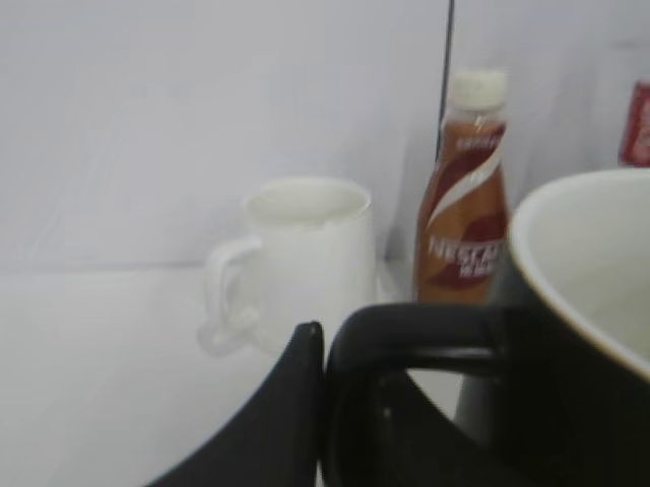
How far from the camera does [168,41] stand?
13.59 inches

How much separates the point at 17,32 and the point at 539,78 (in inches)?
14.41

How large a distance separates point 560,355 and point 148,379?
26.4cm

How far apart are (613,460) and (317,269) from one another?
0.22 m

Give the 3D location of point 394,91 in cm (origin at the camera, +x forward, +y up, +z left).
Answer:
(37.1, 10.0, -5.2)

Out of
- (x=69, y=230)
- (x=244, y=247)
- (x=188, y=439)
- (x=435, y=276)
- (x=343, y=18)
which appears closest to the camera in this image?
(x=188, y=439)

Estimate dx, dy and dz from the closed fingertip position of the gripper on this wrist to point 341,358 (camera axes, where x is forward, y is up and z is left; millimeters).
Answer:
(-30, 8, -1)

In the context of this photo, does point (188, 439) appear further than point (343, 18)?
No

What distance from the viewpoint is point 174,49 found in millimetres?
348

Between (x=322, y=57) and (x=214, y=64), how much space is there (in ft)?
0.25

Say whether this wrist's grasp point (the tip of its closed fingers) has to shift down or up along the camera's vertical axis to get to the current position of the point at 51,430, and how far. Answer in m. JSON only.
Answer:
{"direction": "down", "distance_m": 0.072}

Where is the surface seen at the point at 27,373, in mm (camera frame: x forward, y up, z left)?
(295, -86, 174)

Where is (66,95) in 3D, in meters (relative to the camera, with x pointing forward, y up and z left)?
(0.355, 0.092, 0.182)

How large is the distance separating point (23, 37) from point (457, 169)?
11.72 inches

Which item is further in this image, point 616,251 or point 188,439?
point 188,439

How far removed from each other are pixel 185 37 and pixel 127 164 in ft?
0.34

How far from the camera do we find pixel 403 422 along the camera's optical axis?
77 millimetres

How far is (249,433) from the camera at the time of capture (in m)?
0.07

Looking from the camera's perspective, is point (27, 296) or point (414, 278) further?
point (27, 296)

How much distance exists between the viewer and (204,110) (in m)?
0.37

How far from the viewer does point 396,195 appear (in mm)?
406

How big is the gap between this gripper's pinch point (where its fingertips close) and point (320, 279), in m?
0.17

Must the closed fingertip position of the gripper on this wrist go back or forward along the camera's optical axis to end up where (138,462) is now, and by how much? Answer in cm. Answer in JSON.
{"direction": "forward", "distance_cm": 11.7}

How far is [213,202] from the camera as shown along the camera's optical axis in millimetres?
397

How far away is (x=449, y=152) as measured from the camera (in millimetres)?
300

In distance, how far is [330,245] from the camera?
11.07 inches

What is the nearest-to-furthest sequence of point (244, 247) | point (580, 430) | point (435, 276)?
point (580, 430)
point (244, 247)
point (435, 276)
